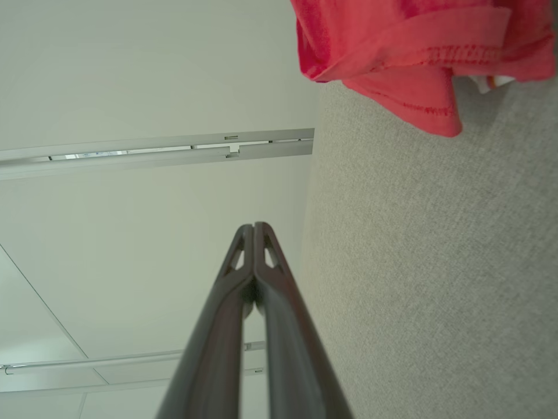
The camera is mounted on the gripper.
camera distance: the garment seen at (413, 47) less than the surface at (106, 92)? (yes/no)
Yes.
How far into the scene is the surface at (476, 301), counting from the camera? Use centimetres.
16.6cm or so.
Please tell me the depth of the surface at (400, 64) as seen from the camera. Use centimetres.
Close to 11.9cm.
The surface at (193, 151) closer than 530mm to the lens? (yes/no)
No.
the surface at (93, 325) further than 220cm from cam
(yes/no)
No.
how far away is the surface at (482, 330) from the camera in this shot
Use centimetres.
About 16.4cm.
